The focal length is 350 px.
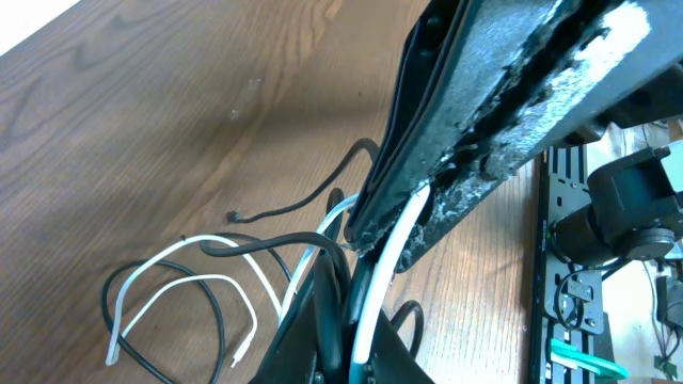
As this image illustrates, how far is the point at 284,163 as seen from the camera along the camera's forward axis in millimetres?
440

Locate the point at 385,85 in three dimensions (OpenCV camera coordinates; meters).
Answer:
(0.065, -0.167, 0.540)

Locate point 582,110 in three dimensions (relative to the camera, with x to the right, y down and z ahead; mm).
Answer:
(48, -17, 69)

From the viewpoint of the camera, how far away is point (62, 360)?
0.987 ft

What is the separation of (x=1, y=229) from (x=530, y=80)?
47.4cm

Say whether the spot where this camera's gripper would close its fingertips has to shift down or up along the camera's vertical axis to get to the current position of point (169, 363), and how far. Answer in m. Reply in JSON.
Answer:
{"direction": "down", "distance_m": 0.122}

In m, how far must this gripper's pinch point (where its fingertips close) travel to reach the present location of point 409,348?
0.303

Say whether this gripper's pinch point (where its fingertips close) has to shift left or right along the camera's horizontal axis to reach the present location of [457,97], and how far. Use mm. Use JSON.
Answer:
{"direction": "right", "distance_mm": 23}

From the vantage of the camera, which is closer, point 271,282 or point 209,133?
point 271,282

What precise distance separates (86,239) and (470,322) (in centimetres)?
41.6

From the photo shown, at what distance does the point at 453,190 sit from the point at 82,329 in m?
0.378

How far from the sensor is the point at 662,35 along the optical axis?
6.6 centimetres

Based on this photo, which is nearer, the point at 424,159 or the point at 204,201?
the point at 424,159

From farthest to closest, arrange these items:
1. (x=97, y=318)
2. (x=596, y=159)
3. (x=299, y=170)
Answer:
(x=596, y=159), (x=299, y=170), (x=97, y=318)

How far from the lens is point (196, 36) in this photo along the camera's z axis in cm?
52.5

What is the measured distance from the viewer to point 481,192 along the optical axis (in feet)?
0.245

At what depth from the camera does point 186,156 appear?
42.1 cm

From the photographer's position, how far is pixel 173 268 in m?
0.355

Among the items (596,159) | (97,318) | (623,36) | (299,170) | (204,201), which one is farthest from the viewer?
(596,159)

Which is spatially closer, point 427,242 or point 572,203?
point 427,242

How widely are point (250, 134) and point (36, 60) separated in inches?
11.82

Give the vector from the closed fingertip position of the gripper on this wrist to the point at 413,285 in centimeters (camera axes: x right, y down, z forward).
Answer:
(7.9, 7.1, 29.5)

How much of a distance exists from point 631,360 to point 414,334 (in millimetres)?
1206

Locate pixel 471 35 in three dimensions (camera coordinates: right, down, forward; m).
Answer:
(0.024, -0.030, 0.065)

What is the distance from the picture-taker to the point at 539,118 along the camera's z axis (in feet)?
0.225

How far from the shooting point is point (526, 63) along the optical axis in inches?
2.63

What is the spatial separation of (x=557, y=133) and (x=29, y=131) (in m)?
0.531
